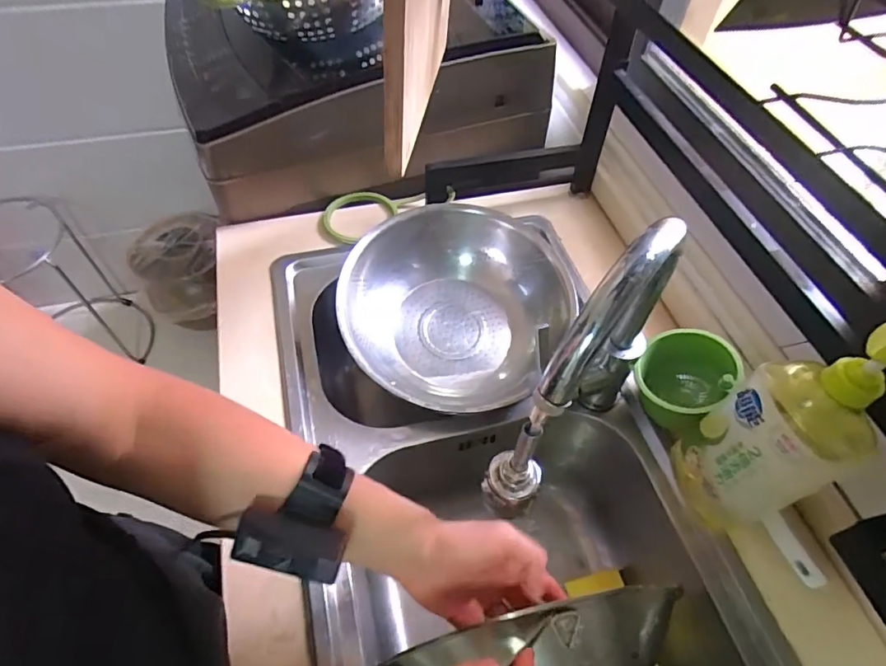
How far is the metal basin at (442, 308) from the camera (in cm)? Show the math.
Edge pixels: (335, 308), (579, 308)
Physical size ≈ 31.8 cm
Apparent size = 579 − 335 = 244 px
Focal length ≈ 520 px
Depth = focal length × physical size / apparent size = 520 × 31.8 / 244 = 67.8 cm
